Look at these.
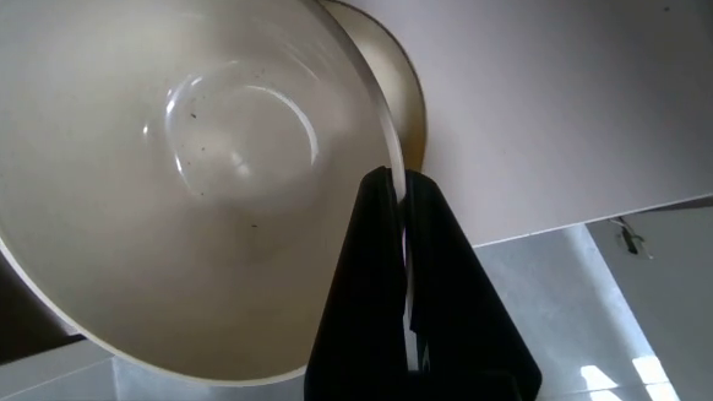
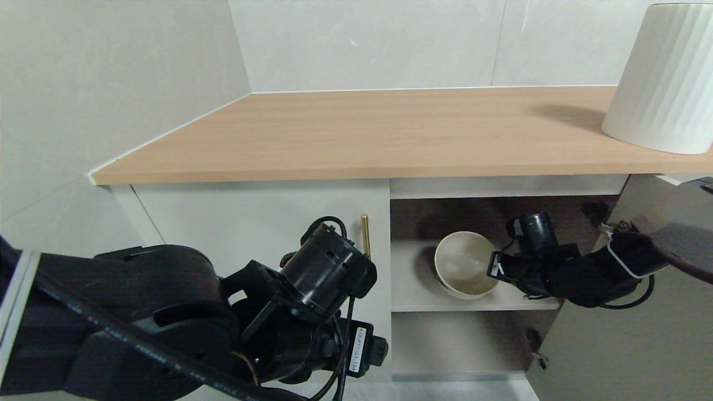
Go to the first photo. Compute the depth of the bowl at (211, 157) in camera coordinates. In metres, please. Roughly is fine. About 0.18m from the camera.
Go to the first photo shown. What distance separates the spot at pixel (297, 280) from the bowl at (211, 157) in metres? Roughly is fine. Roughly 0.07m.
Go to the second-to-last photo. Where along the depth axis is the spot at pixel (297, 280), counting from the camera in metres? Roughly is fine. Its depth is about 0.17m.
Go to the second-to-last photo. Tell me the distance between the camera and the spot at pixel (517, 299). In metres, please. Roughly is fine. Depth: 0.51m.
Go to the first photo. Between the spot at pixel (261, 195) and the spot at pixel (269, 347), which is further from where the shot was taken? The spot at pixel (261, 195), I'd say.
